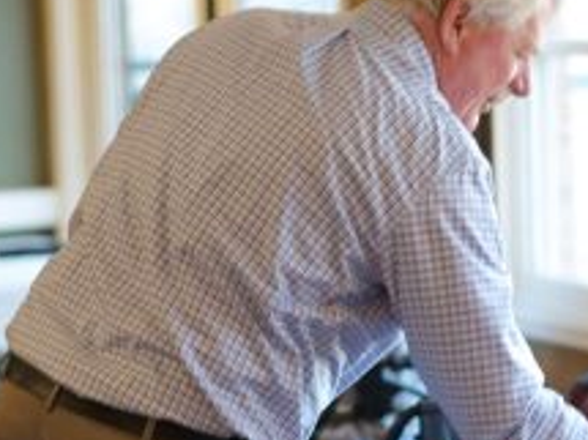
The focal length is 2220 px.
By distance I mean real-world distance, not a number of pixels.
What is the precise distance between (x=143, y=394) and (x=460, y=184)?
465mm

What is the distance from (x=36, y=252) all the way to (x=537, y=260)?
2144mm

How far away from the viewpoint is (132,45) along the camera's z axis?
7.26 m

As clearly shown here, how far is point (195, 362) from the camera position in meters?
2.71

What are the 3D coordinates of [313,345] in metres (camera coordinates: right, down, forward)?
(0.02, 0.16, 2.76)

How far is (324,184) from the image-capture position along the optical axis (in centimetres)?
268

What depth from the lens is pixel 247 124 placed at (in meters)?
2.74

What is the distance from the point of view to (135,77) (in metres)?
7.27

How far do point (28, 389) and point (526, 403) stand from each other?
639 mm

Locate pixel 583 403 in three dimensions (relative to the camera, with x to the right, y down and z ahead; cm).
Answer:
(51, 32, 387)

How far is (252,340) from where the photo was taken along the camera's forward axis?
2720 millimetres

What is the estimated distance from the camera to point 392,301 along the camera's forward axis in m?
2.74

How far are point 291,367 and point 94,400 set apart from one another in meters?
0.25

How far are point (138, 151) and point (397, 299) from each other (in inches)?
15.2

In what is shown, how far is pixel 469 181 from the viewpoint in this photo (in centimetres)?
270

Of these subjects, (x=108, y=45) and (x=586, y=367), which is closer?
(x=586, y=367)

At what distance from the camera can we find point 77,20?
7350 millimetres

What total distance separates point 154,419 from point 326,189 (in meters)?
0.35

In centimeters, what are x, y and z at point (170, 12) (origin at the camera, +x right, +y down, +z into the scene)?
(-39, -65, 703)
